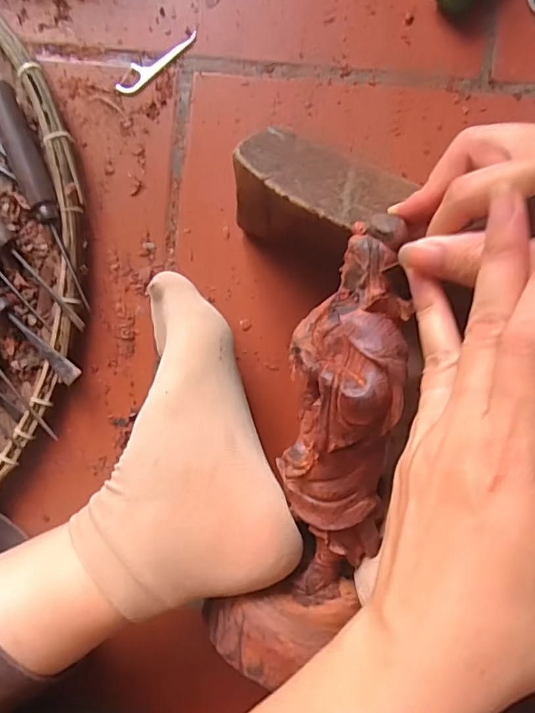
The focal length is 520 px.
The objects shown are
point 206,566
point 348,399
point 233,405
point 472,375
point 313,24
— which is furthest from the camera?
point 313,24

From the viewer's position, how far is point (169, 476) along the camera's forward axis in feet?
0.92

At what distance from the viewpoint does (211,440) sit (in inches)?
11.53

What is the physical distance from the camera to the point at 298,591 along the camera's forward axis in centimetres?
28.6

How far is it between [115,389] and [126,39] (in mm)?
266

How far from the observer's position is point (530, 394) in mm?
169

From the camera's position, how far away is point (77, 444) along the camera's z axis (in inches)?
15.90

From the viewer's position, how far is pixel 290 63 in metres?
0.39

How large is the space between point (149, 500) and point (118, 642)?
0.23m

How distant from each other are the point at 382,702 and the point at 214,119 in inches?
14.78

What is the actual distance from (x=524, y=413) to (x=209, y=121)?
32.3cm

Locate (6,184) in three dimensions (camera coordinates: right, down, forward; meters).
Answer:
(-0.196, -0.129, 0.389)

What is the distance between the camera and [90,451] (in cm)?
40.6

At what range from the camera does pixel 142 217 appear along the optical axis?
0.40 m

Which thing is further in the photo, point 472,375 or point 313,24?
point 313,24

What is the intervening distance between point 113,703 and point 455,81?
54.8 centimetres

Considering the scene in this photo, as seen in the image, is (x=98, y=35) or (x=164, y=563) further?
(x=98, y=35)

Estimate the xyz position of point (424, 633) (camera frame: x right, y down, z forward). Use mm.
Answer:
(51, 90, 168)

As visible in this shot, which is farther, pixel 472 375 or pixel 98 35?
pixel 98 35

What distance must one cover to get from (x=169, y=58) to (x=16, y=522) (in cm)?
37.2

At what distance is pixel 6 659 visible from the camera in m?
0.28

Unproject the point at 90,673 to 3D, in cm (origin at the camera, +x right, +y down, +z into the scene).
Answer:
(-14.1, 25.4, 41.3)

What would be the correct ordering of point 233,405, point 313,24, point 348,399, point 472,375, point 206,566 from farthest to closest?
point 313,24 > point 233,405 > point 206,566 > point 348,399 > point 472,375
